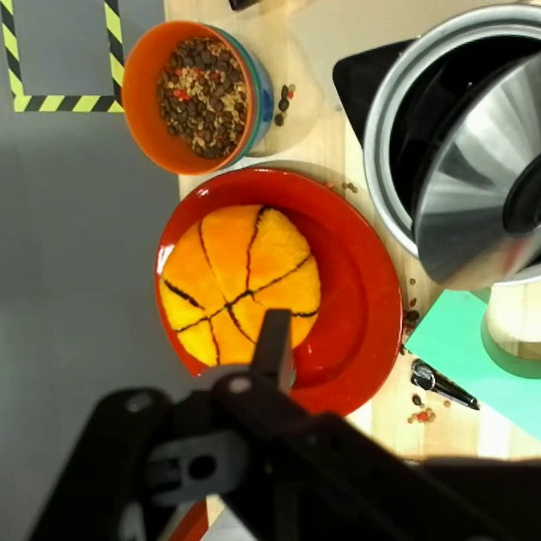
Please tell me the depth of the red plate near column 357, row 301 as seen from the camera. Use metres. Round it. approximately 0.51 metres
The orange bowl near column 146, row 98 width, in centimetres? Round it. approximately 12 centimetres
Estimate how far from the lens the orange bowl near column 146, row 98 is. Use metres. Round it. approximately 0.48 metres
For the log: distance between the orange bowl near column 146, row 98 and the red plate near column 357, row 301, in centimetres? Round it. approximately 26 centimetres
